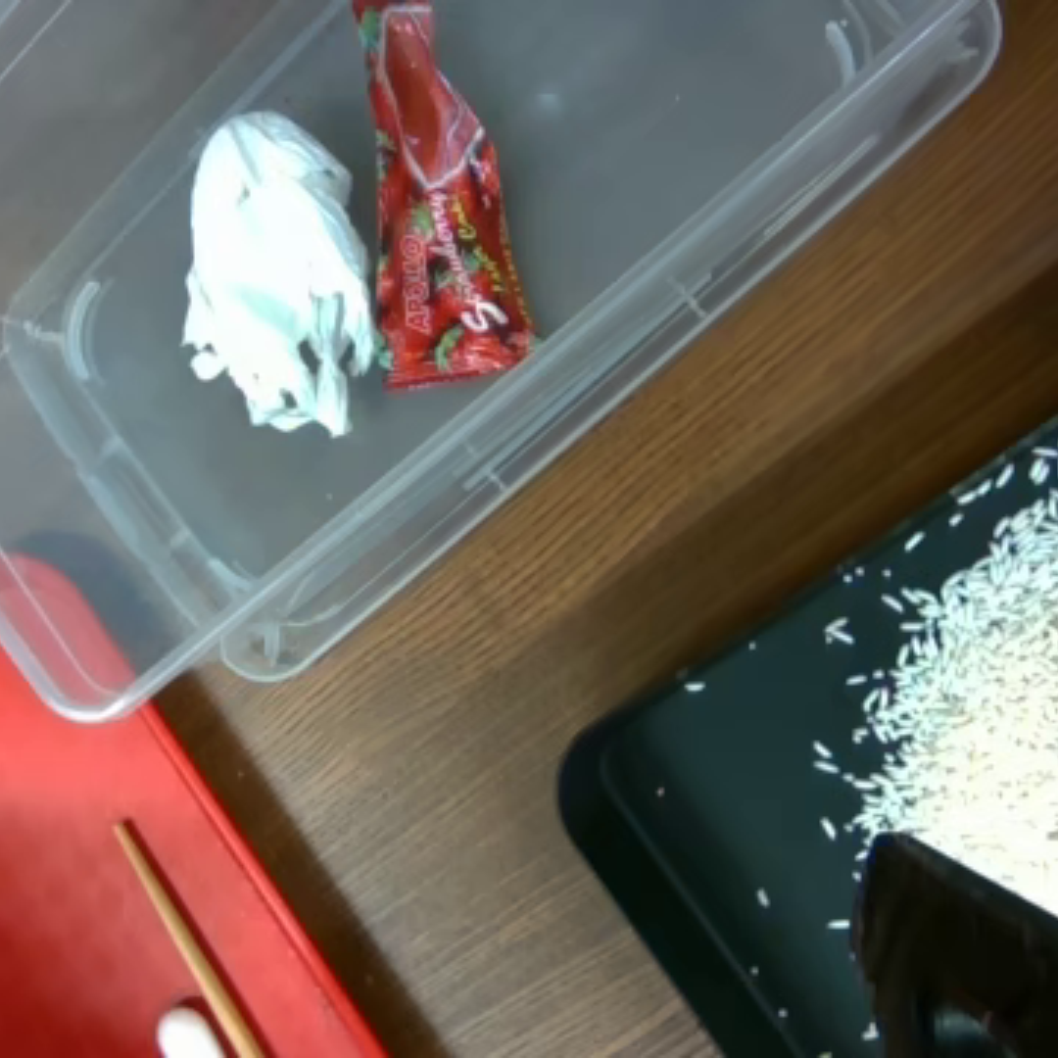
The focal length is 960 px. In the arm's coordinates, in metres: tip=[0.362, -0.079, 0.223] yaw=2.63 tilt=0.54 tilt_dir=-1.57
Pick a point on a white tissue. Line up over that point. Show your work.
White tissue: pixel (277, 268)
Spot straight below the gripper: (595, 653)
Offset right in the image ≈ -0.101 m
Offset up in the image ≈ 0.128 m
Image right, in the arm's axes = (cos(yaw), sin(yaw)) = (cos(2.63), sin(2.63)) = (-0.872, 0.490)
Image up, in the arm's axes = (-sin(yaw), cos(yaw)) = (-0.490, -0.872)
Move = offset right * image right + offset up * image up = -0.101 * (-0.872, 0.490) + 0.128 * (-0.490, -0.872) = (0.025, -0.161) m
Goal = tip + move = (0.362, -0.079) + (0.025, -0.161) = (0.387, -0.240) m
Distance to move = sqrt(0.025^2 + (-0.161)^2) = 0.163 m
Lined up before moving (within 0.02 m)? 0.163 >= 0.02, so no
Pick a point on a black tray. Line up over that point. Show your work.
Black tray: pixel (695, 809)
Spot straight below the gripper: (595, 653)
Offset right in the image ≈ 0.031 m
Offset up in the image ≈ -0.049 m
Image right, in the arm's axes = (cos(yaw), sin(yaw)) = (cos(2.63), sin(2.63)) = (-0.872, 0.490)
Image up, in the arm's axes = (-sin(yaw), cos(yaw)) = (-0.490, -0.872)
Move = offset right * image right + offset up * image up = 0.031 * (-0.872, 0.490) + (-0.049) * (-0.490, -0.872) = (-0.003, 0.058) m
Goal = tip + move = (0.362, -0.079) + (-0.003, 0.058) = (0.359, -0.021) m
Distance to move = sqrt((-0.003)^2 + 0.058^2) = 0.058 m
Lined up before moving (within 0.02 m)? 0.058 >= 0.02, so no
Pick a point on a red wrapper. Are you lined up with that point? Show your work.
Red wrapper: pixel (454, 312)
Spot straight below the gripper: (595, 653)
Offset right in the image ≈ -0.043 m
Offset up in the image ≈ 0.111 m
Image right, in the arm's axes = (cos(yaw), sin(yaw)) = (cos(2.63), sin(2.63)) = (-0.872, 0.490)
Image up, in the arm's axes = (-sin(yaw), cos(yaw)) = (-0.490, -0.872)
Move = offset right * image right + offset up * image up = -0.043 * (-0.872, 0.490) + 0.111 * (-0.490, -0.872) = (-0.017, -0.118) m
Goal = tip + move = (0.362, -0.079) + (-0.017, -0.118) = (0.345, -0.197) m
Distance to move = sqrt((-0.017)^2 + (-0.118)^2) = 0.119 m
Lined up (within 0.02 m)? 0.119 >= 0.02, so no
